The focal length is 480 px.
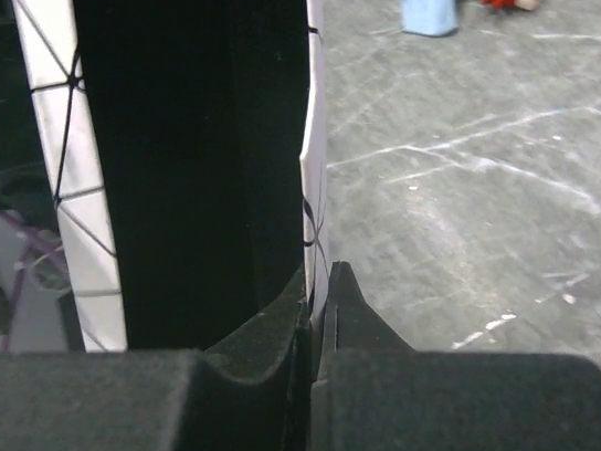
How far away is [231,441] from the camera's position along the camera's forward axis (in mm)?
45

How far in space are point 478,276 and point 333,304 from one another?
27.3 cm

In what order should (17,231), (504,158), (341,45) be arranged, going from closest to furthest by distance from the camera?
(504,158) < (341,45) < (17,231)

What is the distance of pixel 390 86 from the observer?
42.9cm

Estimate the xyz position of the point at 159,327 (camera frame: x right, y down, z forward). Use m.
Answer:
(-0.046, 0.033, 0.162)

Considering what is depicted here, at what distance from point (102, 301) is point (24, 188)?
0.24 meters

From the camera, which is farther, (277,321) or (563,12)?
(563,12)

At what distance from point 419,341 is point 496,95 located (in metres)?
0.21

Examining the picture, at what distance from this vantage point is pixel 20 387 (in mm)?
34

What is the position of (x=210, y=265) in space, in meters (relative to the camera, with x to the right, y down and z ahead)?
(-0.031, 0.014, 0.170)

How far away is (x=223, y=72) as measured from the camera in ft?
0.55

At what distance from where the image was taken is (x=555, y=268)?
33.0cm

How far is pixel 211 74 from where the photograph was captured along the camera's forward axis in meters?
0.17

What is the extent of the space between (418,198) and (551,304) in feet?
0.42

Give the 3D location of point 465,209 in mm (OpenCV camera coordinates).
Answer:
(130, -13, 367)

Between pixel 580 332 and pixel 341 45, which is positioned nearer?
pixel 580 332

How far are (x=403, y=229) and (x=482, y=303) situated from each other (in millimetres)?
83

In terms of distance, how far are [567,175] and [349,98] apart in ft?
0.65

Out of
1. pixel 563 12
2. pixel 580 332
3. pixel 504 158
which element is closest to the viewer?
pixel 580 332

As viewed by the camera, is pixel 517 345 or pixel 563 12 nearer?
pixel 517 345

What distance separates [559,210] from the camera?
34.2 centimetres

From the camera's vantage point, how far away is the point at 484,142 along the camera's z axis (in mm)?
380

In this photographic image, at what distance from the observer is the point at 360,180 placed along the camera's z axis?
0.41 m
